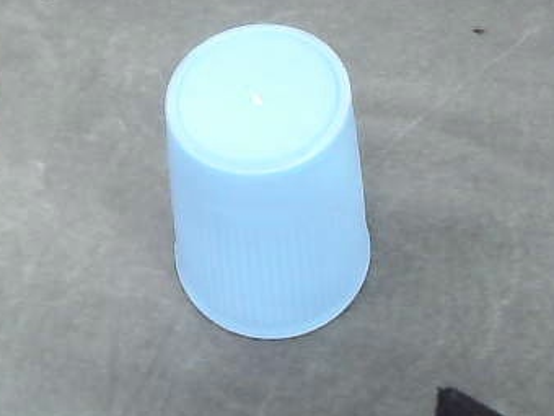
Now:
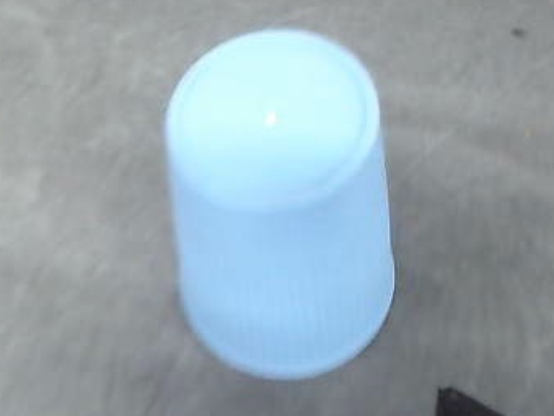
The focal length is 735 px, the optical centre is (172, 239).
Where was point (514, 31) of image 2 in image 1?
[475, 30]
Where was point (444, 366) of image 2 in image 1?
[415, 327]
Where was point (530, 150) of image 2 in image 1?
[489, 134]
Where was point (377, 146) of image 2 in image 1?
[350, 122]
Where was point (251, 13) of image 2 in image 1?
[236, 16]
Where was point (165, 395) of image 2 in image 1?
[165, 358]
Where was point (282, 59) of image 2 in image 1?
[268, 47]
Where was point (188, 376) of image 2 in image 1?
[185, 340]
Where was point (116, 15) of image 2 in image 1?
[112, 18]
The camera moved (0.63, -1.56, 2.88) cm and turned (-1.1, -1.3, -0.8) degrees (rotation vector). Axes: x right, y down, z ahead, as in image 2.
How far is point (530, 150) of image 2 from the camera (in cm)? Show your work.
Match in image 1: (489, 134)
Lens distortion: small
With the camera's turn undone = (489, 134) rotated by (1.1, 1.3, 0.8) degrees = (511, 123)
Parallax in y = 123 − 150 = -27 px
Pixels from centre = 123 − 239 = -116 px
Depth = (focal length × move down − pixels from centre × move ahead) / parallax = (735 × (-1.56) − (-116) × 2.88) / (-27) = (-1146.6 − (-334.08)) / (-27) = -812.52 / (-27) = 30.1 cm
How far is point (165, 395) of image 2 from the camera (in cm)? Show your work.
Match in image 1: (165, 358)
Lens distortion: small
With the camera's turn undone = (165, 358) rotated by (1.1, 1.3, 0.8) degrees = (180, 344)
Parallax in y = 344 − 395 = -51 px
Pixels from centre = 344 − 239 = 105 px
Depth = (focal length × move down − pixels from centre × move ahead) / parallax = (735 × (-1.56) − 105 × 2.88) / (-51) = (-1146.6 − 302.4) / (-51) = -1449 / (-51) = 28.4 cm
